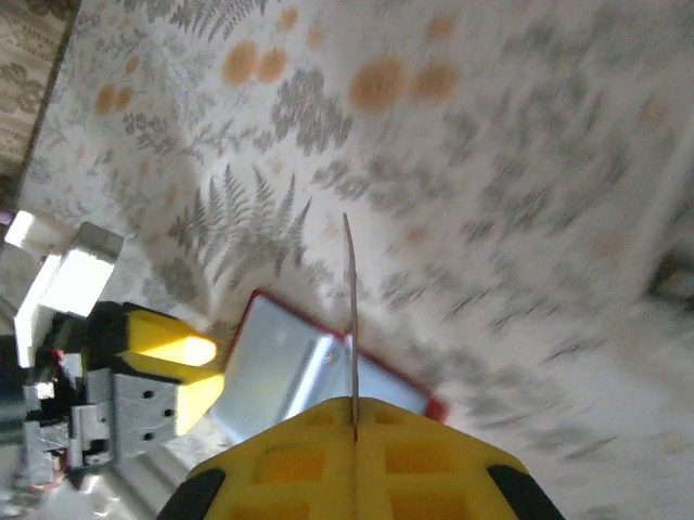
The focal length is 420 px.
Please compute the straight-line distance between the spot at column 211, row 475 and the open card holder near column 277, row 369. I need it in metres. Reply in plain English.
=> Going straight from the spot at column 211, row 475 to the open card holder near column 277, row 369 covers 0.218 m.
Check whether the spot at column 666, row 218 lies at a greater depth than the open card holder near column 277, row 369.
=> Nope
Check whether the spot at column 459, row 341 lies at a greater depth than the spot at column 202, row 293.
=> Nope
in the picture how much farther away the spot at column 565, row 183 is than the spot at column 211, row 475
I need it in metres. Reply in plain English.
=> Depth-wise, the spot at column 565, row 183 exceeds the spot at column 211, row 475 by 0.153 m.
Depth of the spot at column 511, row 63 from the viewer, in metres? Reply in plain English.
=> The distance between the lens and the spot at column 511, row 63 is 0.240 m.
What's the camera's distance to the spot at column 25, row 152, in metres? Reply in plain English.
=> From where the picture was taken, the spot at column 25, row 152 is about 0.613 m away.
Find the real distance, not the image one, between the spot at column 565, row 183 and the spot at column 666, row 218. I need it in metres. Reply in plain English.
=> The 3D distance between the spot at column 565, row 183 and the spot at column 666, row 218 comes to 0.046 m.
